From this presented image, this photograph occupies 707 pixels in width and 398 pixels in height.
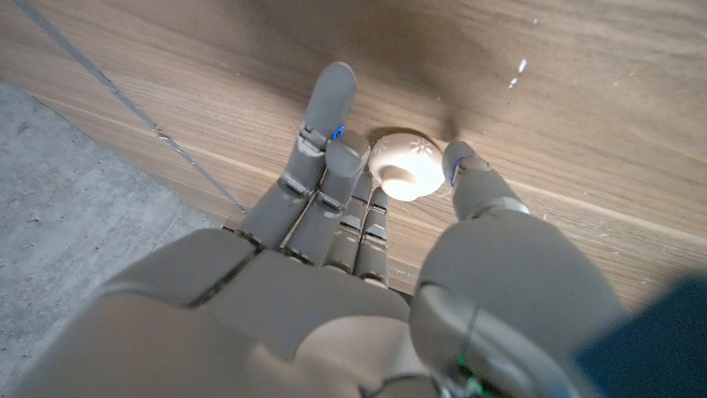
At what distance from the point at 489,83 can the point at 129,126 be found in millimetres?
392

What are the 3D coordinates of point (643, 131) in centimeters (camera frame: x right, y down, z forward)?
(12.2, -3.0, 10.5)

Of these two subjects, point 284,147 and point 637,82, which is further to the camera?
point 284,147

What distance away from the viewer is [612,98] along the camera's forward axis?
0.324 feet

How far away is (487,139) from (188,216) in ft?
2.491

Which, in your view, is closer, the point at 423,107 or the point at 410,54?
the point at 410,54

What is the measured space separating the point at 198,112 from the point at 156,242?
1.773ft

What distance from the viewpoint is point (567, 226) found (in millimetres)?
180

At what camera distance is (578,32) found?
8.4cm

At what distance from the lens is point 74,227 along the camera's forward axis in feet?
1.409

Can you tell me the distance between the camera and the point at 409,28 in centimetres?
10.1

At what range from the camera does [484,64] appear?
10.3cm

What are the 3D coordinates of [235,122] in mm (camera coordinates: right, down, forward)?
(-103, -67, 210)

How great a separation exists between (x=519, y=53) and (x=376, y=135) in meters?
0.086

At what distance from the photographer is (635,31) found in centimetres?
8.0

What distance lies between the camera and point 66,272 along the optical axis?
0.440m

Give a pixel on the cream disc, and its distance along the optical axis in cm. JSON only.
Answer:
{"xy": [408, 164], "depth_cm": 15.1}
